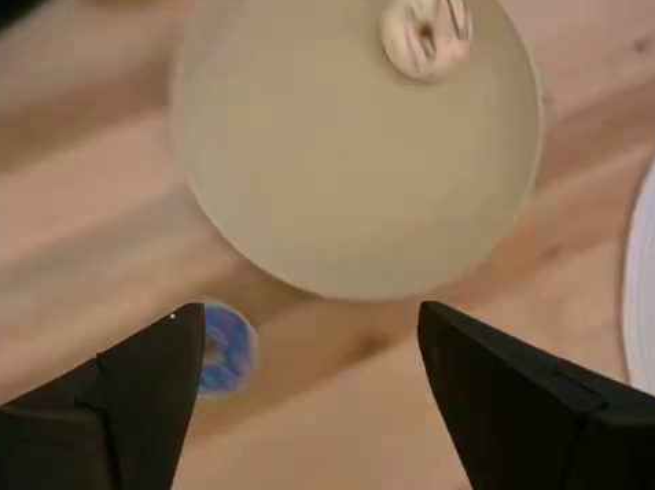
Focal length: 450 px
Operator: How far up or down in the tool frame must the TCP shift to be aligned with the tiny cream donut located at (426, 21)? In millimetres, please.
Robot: up by 89 mm
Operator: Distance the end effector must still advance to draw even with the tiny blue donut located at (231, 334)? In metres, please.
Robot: 0.106 m
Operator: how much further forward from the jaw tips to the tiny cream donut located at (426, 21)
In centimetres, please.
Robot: 17.0 cm
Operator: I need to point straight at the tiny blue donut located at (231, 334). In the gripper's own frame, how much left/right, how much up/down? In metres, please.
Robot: left by 0.033 m / down by 0.067 m
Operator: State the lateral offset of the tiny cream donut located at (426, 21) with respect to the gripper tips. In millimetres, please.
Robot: right by 71 mm
